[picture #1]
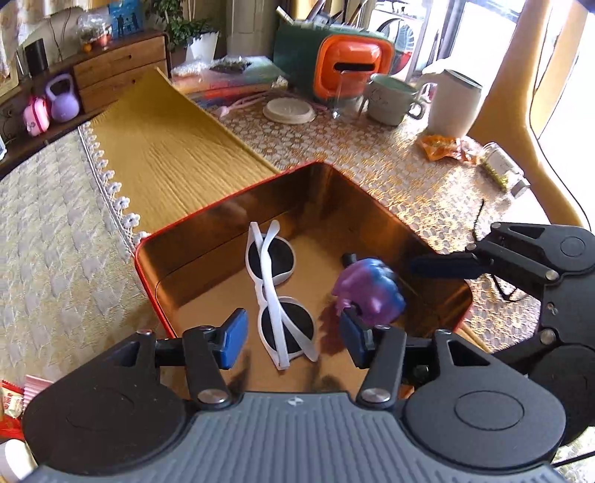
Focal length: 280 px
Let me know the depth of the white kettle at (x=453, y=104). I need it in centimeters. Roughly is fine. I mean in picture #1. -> Its depth is about 38 cm.
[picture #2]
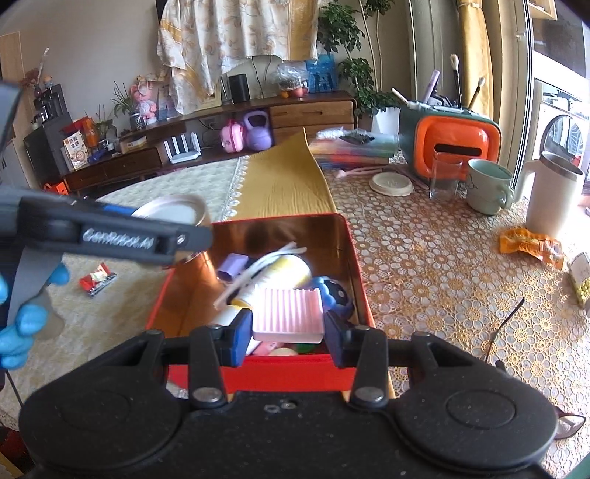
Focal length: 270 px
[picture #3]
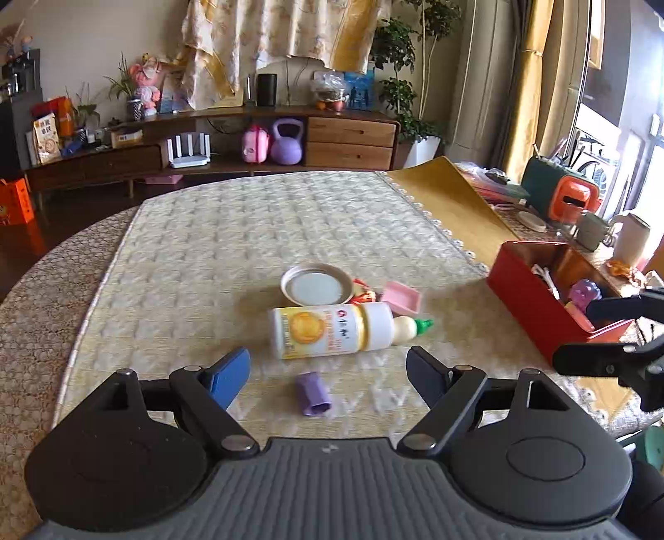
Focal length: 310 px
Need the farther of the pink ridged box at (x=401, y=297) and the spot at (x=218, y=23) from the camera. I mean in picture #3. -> The spot at (x=218, y=23), by depth.
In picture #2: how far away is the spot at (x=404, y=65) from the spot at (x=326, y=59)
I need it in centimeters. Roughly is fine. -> They're about 52 cm apart.
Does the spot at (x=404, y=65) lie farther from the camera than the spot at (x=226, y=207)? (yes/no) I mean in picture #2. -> yes
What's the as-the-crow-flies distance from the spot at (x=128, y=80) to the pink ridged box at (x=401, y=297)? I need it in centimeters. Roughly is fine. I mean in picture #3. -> Close to 211 cm.
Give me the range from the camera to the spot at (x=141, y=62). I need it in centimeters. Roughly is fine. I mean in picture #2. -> Around 152 cm.
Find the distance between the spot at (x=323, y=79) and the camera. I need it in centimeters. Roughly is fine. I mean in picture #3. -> Roughly 152 cm.
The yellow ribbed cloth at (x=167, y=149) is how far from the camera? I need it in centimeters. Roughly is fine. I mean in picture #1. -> 34 cm.
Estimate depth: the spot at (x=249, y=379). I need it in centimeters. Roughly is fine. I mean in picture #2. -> The camera is 19 cm from the spot at (x=249, y=379).
